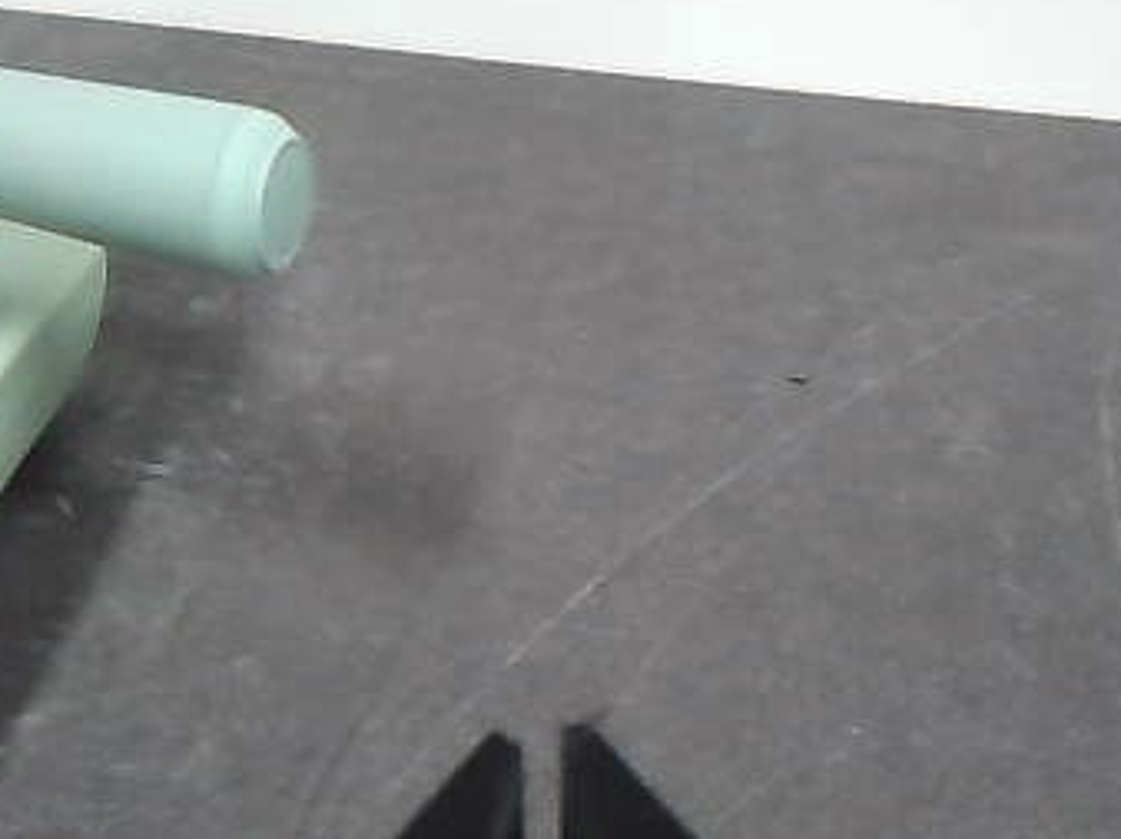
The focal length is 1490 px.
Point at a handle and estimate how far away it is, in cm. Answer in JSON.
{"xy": [170, 177], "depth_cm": 26.4}
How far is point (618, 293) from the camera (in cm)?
50.3
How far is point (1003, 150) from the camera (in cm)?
66.3
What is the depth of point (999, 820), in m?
0.305
